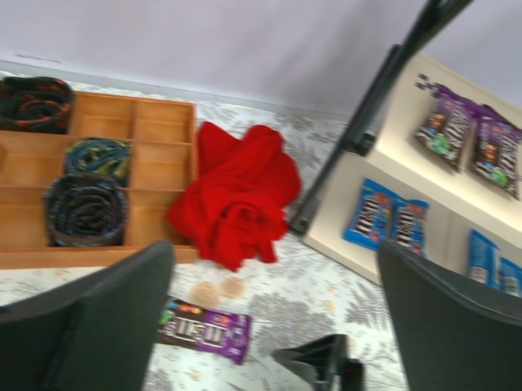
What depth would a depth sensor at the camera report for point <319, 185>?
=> About 0.525 m
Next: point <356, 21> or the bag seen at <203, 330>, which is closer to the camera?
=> The bag seen at <203, 330>
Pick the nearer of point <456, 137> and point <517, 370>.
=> Point <517, 370>
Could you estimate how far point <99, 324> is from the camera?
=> About 0.088 m
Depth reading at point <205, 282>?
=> About 0.478 m
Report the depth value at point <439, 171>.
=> About 0.365 m
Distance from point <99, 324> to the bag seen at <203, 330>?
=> About 0.363 m
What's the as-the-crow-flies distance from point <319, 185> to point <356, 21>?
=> About 0.288 m
